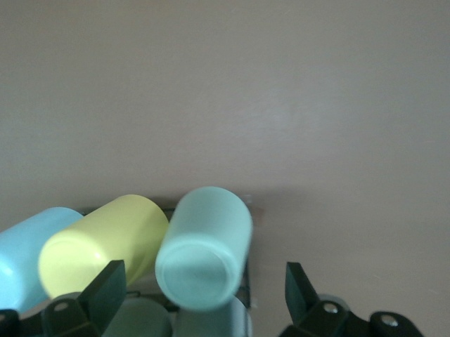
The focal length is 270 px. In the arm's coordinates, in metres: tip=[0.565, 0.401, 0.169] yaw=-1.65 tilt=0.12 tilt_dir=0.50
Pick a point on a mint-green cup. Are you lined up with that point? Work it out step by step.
Mint-green cup: at (204, 248)
Going straight down, the gripper lands at: (211, 260)
Error right in the image ≈ -0.004 m
Error up in the image ≈ 0.008 m
Image right, in the arm's axes = (cos(yaw), sin(yaw)) = (cos(-1.65), sin(-1.65)) = (-0.079, -0.997)
Image up, in the arm's axes = (-sin(yaw), cos(yaw)) = (0.997, -0.079)
Move = error right × image right + error up × image up = -0.004 × (-0.079, -0.997) + 0.008 × (0.997, -0.079) = (0.008, 0.003) m
Target = tip + move = (0.565, 0.401) + (0.008, 0.003) = (0.573, 0.404) m
Distance to move = √(0.008² + 0.003²) = 0.009 m
Lined up (within 0.02 m)? 0.009 < 0.02, so yes
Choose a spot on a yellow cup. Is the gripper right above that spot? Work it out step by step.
Yellow cup: at (102, 246)
Going straight down, the gripper lands at: (211, 260)
Error right in the image ≈ -0.075 m
Error up in the image ≈ 0.007 m
Image right, in the arm's axes = (cos(yaw), sin(yaw)) = (cos(-1.65), sin(-1.65)) = (-0.079, -0.997)
Image up, in the arm's axes = (-sin(yaw), cos(yaw)) = (0.997, -0.079)
Move = error right × image right + error up × image up = -0.075 × (-0.079, -0.997) + 0.007 × (0.997, -0.079) = (0.013, 0.074) m
Target = tip + move = (0.565, 0.401) + (0.013, 0.074) = (0.578, 0.475) m
Distance to move = √(0.013² + 0.074²) = 0.075 m
Lined up (within 0.02 m)? 0.075 ≥ 0.02, so no
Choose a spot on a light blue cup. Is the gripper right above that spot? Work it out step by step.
Light blue cup: at (28, 246)
Going straight down, the gripper lands at: (211, 260)
Error right in the image ≈ -0.139 m
Error up in the image ≈ 0.003 m
Image right, in the arm's axes = (cos(yaw), sin(yaw)) = (cos(-1.65), sin(-1.65)) = (-0.079, -0.997)
Image up, in the arm's axes = (-sin(yaw), cos(yaw)) = (0.997, -0.079)
Move = error right × image right + error up × image up = -0.139 × (-0.079, -0.997) + 0.003 × (0.997, -0.079) = (0.014, 0.138) m
Target = tip + move = (0.565, 0.401) + (0.014, 0.138) = (0.579, 0.539) m
Distance to move = √(0.014² + 0.138²) = 0.139 m
Lined up (within 0.02 m)? 0.139 ≥ 0.02, so no
